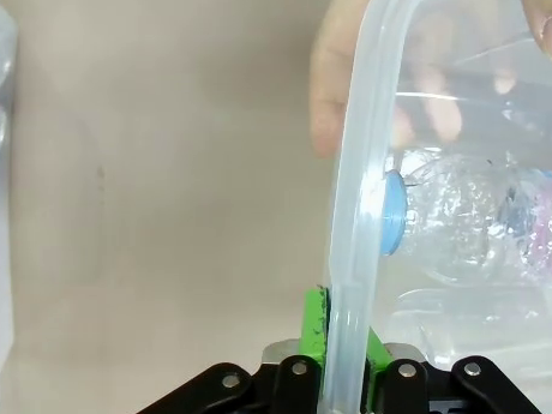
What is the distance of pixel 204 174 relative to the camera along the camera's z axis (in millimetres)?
347

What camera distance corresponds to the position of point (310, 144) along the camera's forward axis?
355 millimetres

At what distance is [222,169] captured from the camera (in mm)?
348

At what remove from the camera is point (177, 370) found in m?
0.37

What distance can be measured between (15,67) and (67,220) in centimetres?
13.8

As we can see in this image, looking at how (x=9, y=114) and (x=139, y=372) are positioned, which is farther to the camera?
(x=139, y=372)

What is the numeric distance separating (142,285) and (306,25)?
0.26 meters

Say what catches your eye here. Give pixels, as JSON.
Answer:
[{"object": "bottle", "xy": [523, 232]}]

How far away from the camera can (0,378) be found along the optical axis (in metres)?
0.35

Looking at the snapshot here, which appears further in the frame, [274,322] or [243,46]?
[274,322]

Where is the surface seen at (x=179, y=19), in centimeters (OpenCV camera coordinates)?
(-7.9, -15.0, 32.3)

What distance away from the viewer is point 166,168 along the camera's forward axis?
0.34 metres

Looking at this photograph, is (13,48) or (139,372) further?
(139,372)

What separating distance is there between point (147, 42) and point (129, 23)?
0.076 feet

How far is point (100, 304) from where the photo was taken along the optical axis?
1.153ft

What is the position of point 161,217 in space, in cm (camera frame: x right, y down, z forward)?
(-9.4, 0.9, 34.7)

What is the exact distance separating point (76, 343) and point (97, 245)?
3.84 inches

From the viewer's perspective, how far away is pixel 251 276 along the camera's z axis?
367mm
